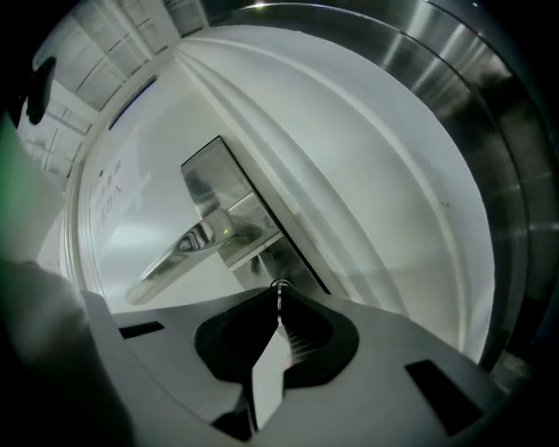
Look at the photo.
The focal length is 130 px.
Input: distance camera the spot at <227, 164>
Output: Approximately 5.4 in
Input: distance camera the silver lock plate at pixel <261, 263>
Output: Approximately 4.8 in
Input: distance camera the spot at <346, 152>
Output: Approximately 3.6 in
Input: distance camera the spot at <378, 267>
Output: Approximately 3.6 in
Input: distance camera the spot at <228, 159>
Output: Approximately 5.4 in
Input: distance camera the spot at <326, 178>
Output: Approximately 3.9 in
